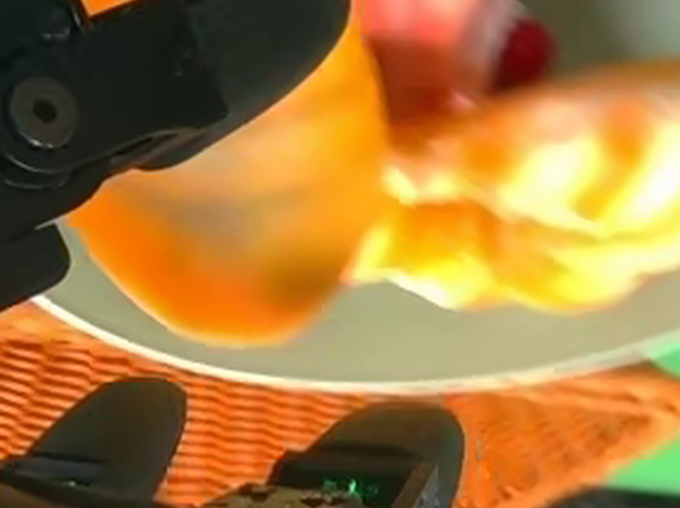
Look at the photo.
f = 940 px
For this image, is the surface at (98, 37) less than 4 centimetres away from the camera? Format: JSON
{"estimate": false}

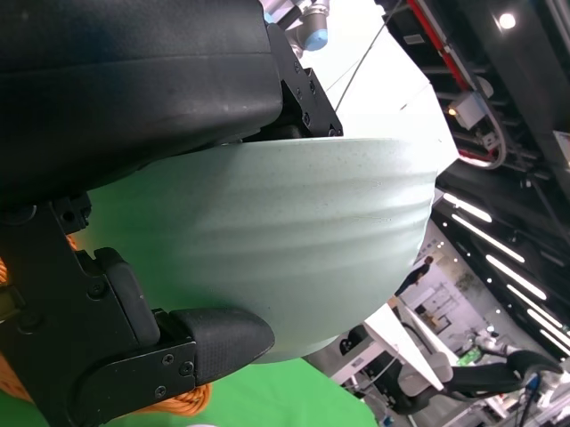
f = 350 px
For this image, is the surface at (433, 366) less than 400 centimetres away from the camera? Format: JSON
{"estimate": true}

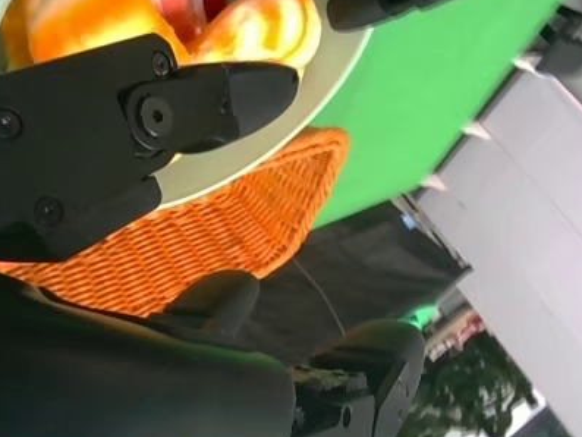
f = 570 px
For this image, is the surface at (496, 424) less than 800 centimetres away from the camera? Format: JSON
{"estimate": true}

